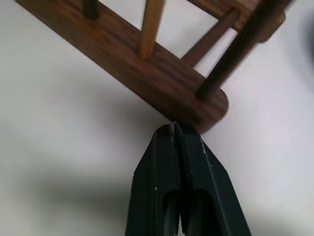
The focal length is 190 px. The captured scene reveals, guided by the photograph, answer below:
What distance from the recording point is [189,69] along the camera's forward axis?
10.1 centimetres

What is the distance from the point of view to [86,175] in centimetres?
9.0

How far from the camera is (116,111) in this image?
0.105 metres

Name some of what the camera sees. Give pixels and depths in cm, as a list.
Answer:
- wooden dish rack (147, 74): 10.1 cm
- thin crossbar (210, 34): 12.7 cm

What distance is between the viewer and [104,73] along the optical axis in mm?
113

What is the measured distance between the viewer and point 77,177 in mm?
89

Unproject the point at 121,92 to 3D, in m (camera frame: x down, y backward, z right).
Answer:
(-0.014, -0.110, -0.019)

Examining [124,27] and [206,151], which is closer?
[206,151]

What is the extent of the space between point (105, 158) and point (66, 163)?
0.059 ft

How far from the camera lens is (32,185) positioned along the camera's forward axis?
3.33 inches

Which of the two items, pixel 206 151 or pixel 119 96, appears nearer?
pixel 206 151

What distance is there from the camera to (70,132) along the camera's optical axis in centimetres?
9.8

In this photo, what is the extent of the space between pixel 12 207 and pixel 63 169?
0.023 metres

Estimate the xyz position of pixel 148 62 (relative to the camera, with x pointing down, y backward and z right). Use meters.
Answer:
(-0.029, -0.102, -0.003)

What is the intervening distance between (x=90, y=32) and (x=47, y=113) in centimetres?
5.0

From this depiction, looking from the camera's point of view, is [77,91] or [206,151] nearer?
[206,151]

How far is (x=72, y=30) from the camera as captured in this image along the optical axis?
0.373 ft

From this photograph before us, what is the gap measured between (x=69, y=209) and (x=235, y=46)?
0.305ft
